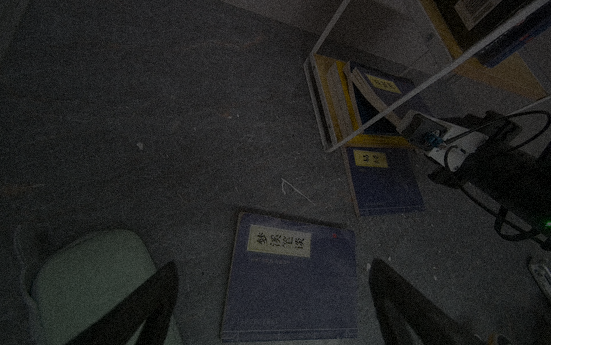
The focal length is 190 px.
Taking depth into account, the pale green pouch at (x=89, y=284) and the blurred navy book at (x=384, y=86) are 455 millimeters apart.
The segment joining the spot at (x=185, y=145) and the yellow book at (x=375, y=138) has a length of 326 millimeters.
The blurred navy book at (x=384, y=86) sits 345 millimeters from the camera.
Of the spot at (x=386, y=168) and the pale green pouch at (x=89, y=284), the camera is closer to the pale green pouch at (x=89, y=284).
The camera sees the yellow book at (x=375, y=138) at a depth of 359 millimeters.
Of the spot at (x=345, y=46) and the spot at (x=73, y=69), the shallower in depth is the spot at (x=73, y=69).
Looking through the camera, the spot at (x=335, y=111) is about 359 millimeters away.
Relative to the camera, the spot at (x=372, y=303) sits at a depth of 298 millimeters.
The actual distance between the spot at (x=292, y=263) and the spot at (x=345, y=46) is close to 544 millimeters.
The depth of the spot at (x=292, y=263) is 262 millimeters.
